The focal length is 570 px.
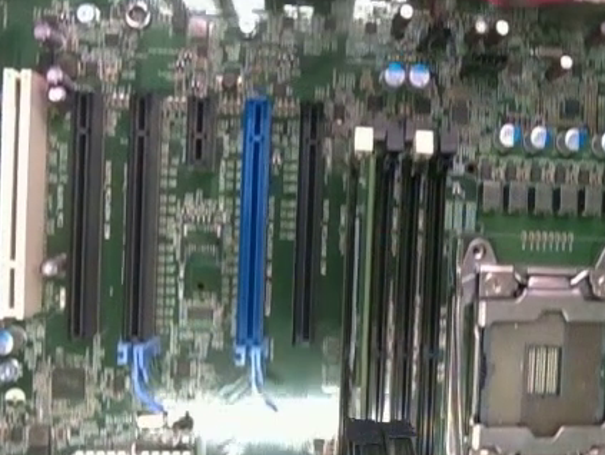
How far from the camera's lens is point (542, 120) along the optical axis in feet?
0.722

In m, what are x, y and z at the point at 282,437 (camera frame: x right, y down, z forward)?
(-0.008, 0.082, 0.222)

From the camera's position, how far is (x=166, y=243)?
220mm

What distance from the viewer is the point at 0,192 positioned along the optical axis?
219 mm

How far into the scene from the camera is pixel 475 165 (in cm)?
22.0

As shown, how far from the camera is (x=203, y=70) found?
0.219 m

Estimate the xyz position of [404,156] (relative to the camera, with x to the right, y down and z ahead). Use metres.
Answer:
(0.039, -0.027, 0.215)

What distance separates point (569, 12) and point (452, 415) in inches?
6.42

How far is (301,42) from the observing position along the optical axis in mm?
220

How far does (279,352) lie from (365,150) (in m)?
0.085

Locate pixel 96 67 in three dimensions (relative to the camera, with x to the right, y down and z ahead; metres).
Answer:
(-0.077, -0.060, 0.218)

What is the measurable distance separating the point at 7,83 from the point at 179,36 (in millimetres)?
62

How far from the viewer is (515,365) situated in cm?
21.9

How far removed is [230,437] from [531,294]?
13.0 centimetres

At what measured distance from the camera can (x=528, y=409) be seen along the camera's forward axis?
220 mm

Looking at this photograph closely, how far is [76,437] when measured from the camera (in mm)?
221

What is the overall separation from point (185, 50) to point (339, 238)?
9.3cm

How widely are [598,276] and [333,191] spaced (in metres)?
0.112
